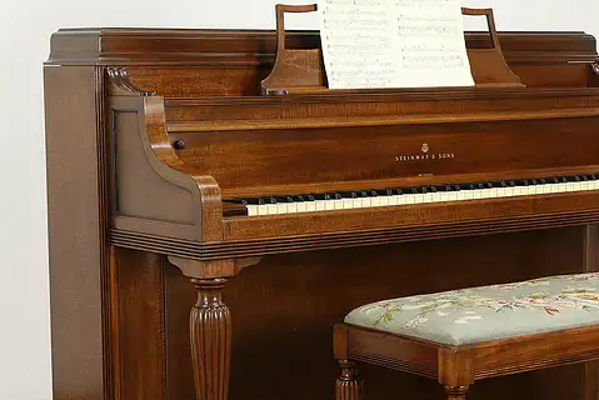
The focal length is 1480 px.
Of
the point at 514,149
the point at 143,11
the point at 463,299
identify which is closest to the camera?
the point at 463,299

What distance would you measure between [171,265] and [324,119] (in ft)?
1.61

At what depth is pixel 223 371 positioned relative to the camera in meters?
3.11

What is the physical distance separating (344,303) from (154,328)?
1.74ft

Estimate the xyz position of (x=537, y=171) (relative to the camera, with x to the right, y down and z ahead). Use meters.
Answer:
(0.61, -0.07, 3.81)

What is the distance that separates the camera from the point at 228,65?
3469 mm

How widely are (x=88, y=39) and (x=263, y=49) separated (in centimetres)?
43

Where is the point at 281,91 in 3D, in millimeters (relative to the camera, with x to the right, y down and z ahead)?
(-40, -248, 3417)

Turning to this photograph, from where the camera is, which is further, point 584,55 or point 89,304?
point 584,55

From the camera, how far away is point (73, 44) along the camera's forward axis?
11.2 feet

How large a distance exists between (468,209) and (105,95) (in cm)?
87

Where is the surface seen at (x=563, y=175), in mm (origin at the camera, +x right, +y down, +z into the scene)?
(678, -63, 3799)

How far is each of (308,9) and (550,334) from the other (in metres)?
0.96

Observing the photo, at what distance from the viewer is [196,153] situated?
328 centimetres

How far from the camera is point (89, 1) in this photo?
4.77 m

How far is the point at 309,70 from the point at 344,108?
12 cm

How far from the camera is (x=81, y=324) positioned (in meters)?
3.45

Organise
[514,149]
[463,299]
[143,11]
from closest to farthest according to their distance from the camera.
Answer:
[463,299], [514,149], [143,11]

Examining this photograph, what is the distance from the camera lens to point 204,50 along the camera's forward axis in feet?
11.3

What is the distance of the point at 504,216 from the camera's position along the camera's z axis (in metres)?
3.53

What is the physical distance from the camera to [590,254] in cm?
415

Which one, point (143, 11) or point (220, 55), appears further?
point (143, 11)

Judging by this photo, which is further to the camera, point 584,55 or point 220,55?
point 584,55
